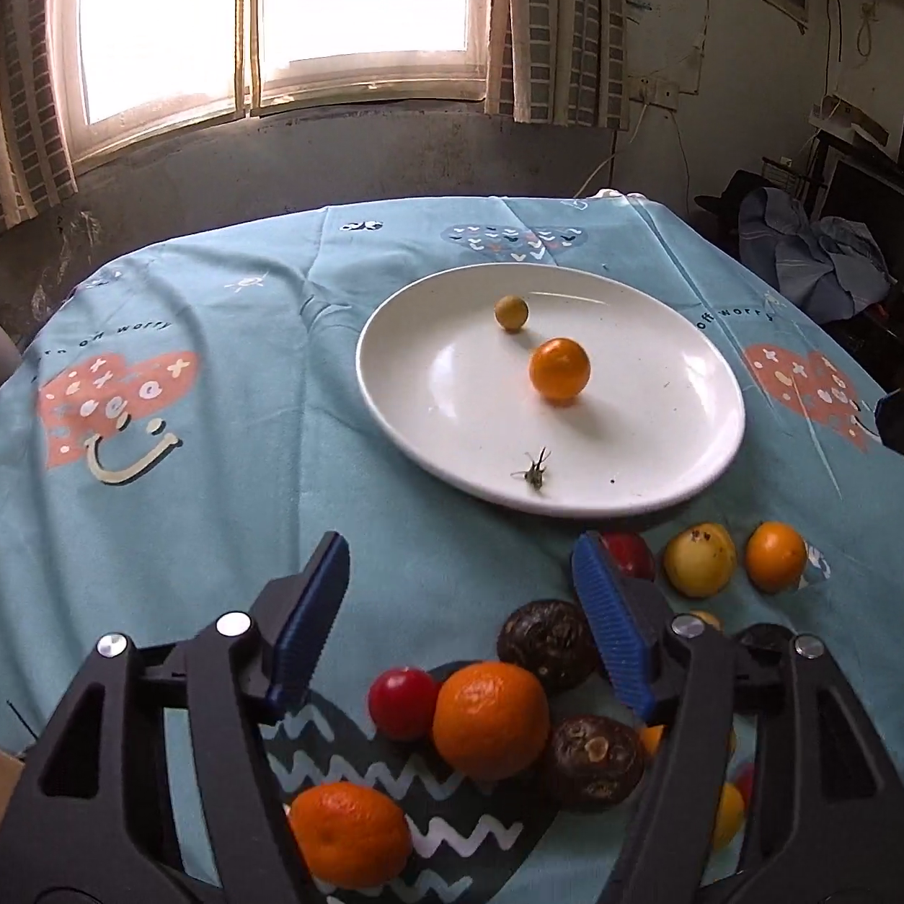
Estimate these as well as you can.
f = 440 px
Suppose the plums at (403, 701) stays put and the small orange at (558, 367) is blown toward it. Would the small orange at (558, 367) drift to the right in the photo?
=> no
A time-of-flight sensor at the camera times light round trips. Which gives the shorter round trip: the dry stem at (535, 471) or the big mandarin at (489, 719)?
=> the big mandarin
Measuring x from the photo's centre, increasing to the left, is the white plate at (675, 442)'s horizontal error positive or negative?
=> negative
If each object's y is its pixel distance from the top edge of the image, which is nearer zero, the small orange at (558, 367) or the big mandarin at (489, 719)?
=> the small orange
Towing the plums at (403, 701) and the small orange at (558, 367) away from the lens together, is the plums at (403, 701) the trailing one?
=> yes
